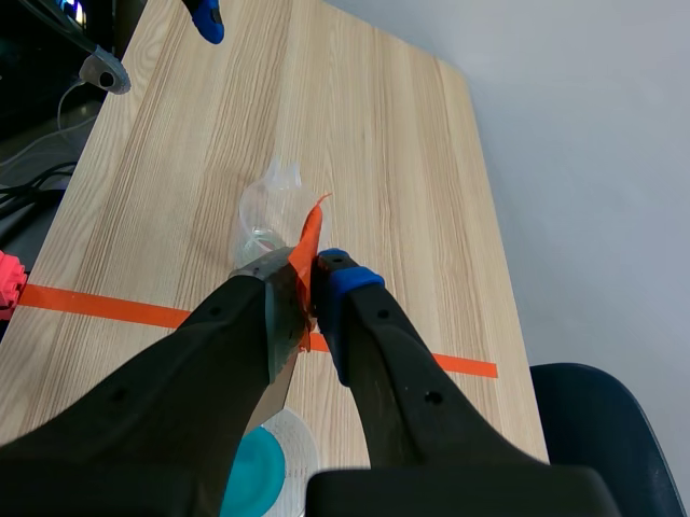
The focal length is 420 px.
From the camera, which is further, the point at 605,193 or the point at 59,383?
the point at 605,193

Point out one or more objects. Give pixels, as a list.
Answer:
- clip (309, 260)

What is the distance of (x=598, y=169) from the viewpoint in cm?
87.2

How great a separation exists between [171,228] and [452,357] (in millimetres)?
373

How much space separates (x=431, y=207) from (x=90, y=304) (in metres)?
0.475

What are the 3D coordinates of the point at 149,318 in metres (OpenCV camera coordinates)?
(-0.192, 0.060, 0.400)

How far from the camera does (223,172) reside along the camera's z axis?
0.516m

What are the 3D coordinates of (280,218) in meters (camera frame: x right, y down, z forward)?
(-0.087, -0.047, 0.523)

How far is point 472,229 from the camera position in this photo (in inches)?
26.81

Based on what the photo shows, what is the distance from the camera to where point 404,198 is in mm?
644

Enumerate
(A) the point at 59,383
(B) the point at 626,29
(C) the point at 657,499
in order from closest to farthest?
1. (A) the point at 59,383
2. (C) the point at 657,499
3. (B) the point at 626,29

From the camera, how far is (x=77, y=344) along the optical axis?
36.3 centimetres

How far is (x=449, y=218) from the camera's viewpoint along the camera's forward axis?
0.668m

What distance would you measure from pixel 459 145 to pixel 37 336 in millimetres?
685

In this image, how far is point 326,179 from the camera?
1.933 ft

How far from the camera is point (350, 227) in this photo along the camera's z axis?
56.9cm

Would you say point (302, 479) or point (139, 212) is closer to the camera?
point (302, 479)

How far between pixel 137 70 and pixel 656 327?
1185mm
